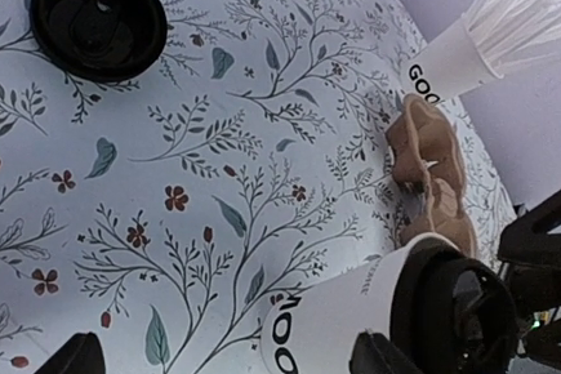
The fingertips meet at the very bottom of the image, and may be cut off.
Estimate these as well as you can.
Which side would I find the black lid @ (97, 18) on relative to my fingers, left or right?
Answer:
left
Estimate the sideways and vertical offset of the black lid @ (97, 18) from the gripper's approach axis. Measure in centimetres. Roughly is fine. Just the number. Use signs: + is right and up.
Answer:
-9, 4
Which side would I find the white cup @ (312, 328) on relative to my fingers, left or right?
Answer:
right
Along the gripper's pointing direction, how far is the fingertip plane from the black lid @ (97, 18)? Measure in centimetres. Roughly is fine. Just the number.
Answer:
21
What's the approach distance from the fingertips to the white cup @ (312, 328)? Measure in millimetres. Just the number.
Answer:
82
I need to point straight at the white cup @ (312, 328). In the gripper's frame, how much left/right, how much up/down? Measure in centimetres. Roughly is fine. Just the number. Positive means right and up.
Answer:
4, -9
